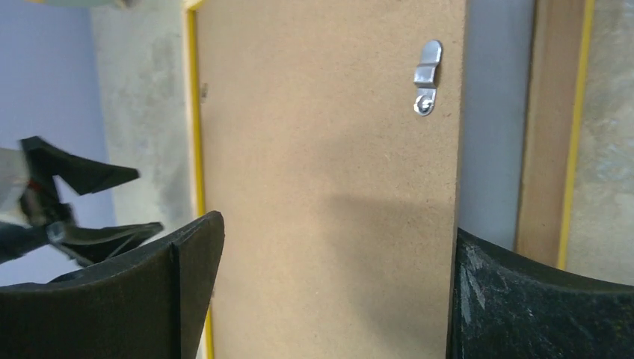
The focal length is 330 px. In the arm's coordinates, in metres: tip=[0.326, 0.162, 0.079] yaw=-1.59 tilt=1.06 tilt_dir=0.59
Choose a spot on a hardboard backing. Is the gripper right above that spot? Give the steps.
Hardboard backing: at (331, 166)
Spot straight below the gripper: (350, 211)
Error right in the image ≈ -0.014 m
Error up in the image ≈ 0.023 m
Image right, in the arm's axes = (cos(yaw), sin(yaw)) = (cos(-1.59), sin(-1.59)) = (-0.019, -1.000)
Image up, in the arm's axes = (-sin(yaw), cos(yaw)) = (1.000, -0.019)
Move = error right × image right + error up × image up = -0.014 × (-0.019, -1.000) + 0.023 × (1.000, -0.019) = (0.023, 0.014) m
Target = tip + move = (0.326, 0.162) + (0.023, 0.014) = (0.349, 0.176) m
Length of the move = √(0.023² + 0.014²) = 0.027 m
Lined up (within 0.02 m)? 0.027 ≥ 0.02, so no
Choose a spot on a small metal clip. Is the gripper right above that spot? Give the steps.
Small metal clip: at (432, 50)
Spot straight below the gripper: (350, 211)
Error right in the image ≈ 0.046 m
Error up in the image ≈ 0.068 m
Image right, in the arm's axes = (cos(yaw), sin(yaw)) = (cos(-1.59), sin(-1.59)) = (-0.019, -1.000)
Image up, in the arm's axes = (-sin(yaw), cos(yaw)) = (1.000, -0.019)
Move = error right × image right + error up × image up = 0.046 × (-0.019, -1.000) + 0.068 × (1.000, -0.019) = (0.067, -0.047) m
Target = tip + move = (0.326, 0.162) + (0.067, -0.047) = (0.393, 0.115) m
Length of the move = √(0.067² + (-0.047)²) = 0.082 m
Lined up (within 0.02 m)? 0.082 ≥ 0.02, so no
